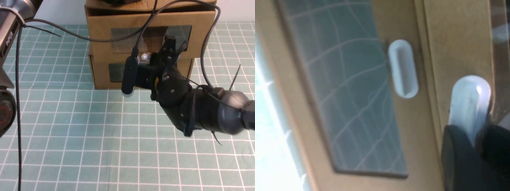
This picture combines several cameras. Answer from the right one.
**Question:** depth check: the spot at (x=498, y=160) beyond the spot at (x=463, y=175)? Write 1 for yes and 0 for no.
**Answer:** 1

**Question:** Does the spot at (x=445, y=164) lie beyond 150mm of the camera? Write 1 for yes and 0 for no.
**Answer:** 0

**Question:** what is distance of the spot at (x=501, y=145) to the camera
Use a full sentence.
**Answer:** The photo places the spot at (x=501, y=145) at a depth of 100mm.

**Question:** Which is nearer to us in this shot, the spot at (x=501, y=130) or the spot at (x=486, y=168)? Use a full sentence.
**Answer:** Of the spot at (x=501, y=130) and the spot at (x=486, y=168), the camera is closer to the spot at (x=486, y=168).

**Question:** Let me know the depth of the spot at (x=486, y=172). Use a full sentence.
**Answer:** The z-distance from the camera to the spot at (x=486, y=172) is 75mm.

